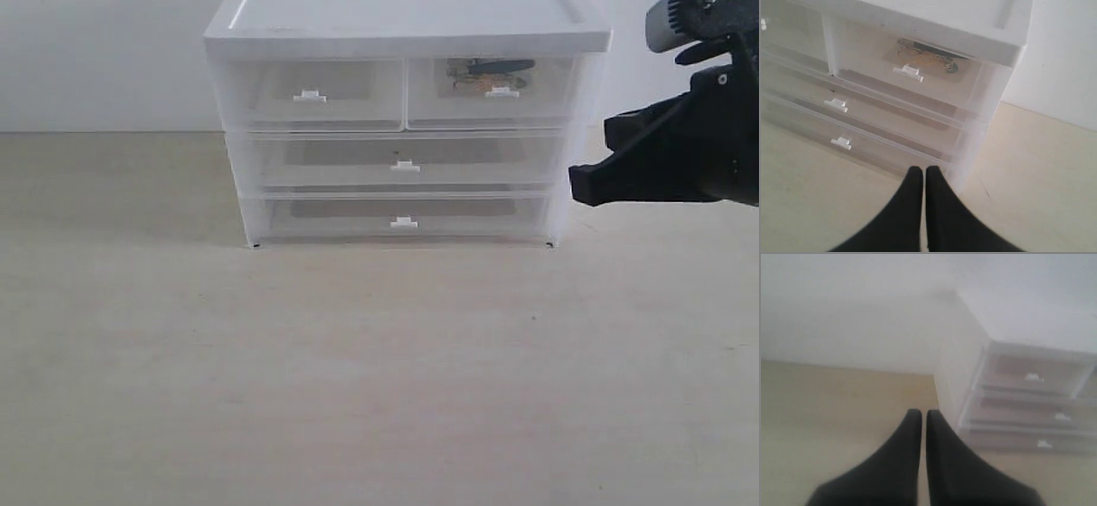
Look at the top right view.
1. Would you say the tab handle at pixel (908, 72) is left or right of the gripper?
The answer is left.
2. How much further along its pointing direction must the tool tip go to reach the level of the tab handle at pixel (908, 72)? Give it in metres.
About 0.162 metres, forward only.
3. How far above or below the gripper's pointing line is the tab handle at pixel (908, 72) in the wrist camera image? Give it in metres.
Should be 0.021 metres up.
